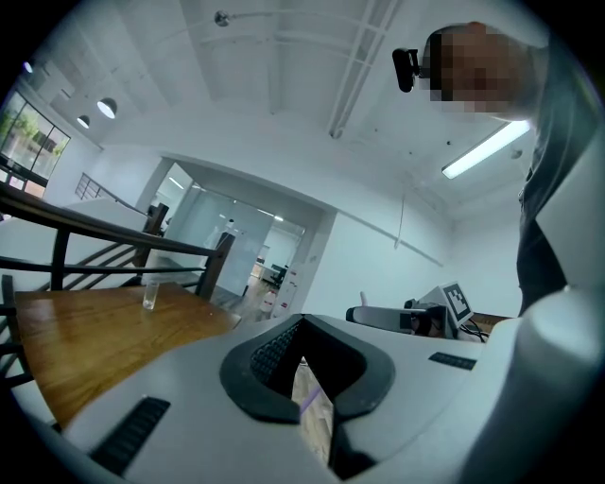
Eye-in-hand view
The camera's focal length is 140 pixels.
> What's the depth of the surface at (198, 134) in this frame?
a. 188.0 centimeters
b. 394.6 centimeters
a
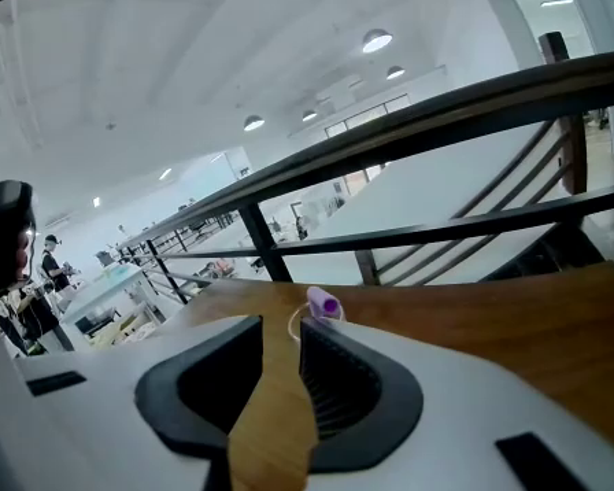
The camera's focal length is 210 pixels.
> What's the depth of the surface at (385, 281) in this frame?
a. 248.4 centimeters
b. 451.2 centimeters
a
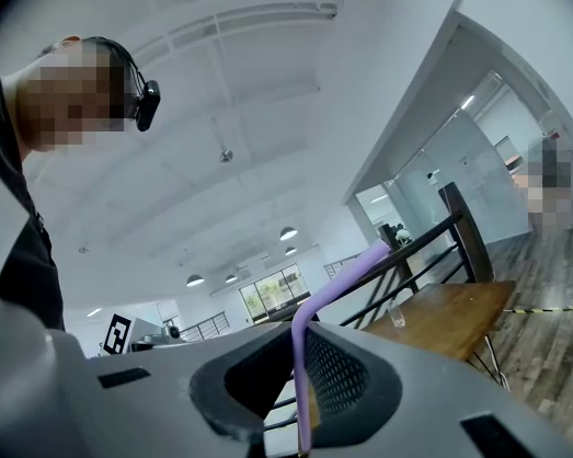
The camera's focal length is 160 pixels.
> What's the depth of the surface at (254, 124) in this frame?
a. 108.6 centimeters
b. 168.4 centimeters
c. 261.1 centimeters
c
